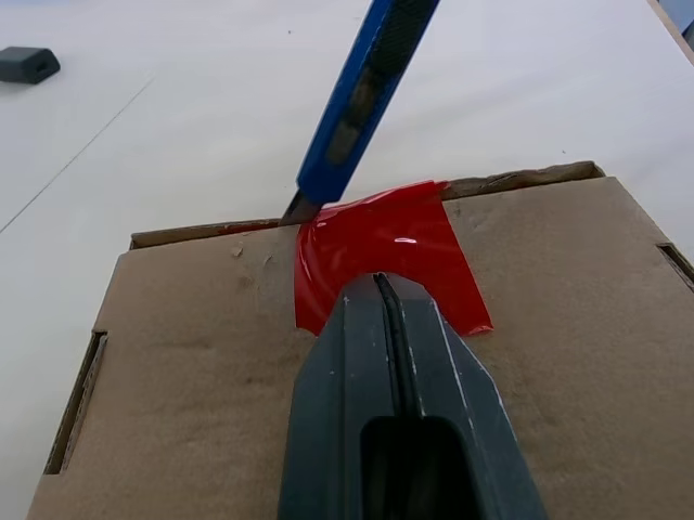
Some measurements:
Does the point at <603, 449> appear closer to the camera than the red tape in this picture?
=> Yes
